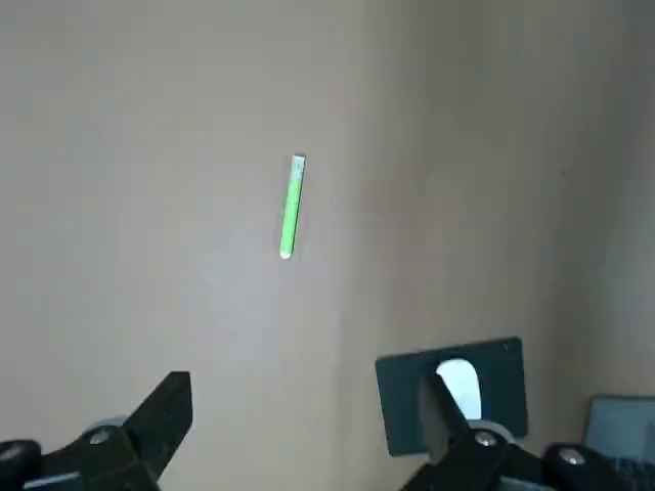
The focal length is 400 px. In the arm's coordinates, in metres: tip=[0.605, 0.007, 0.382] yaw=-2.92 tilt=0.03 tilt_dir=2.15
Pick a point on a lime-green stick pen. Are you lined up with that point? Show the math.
Lime-green stick pen: pixel (290, 222)
Where the gripper would land: (324, 244)
Gap right in the picture ≈ -0.045 m
Gap up in the picture ≈ 0.031 m
Picture right, in the arm's axes = (cos(yaw), sin(yaw)) = (cos(-2.92), sin(-2.92)) = (-0.976, -0.220)
Picture up, in the arm's axes = (-sin(yaw), cos(yaw)) = (0.220, -0.976)
Move = gap right × picture right + gap up × picture up = -0.045 × (-0.976, -0.220) + 0.031 × (0.220, -0.976) = (0.051, -0.020) m
Goal = tip + move = (0.605, 0.007) + (0.051, -0.020) = (0.656, -0.013) m
Distance to move = √(0.051² + (-0.020)²) = 0.055 m
Lined up (within 0.02 m)? 0.055 ≥ 0.02, so no
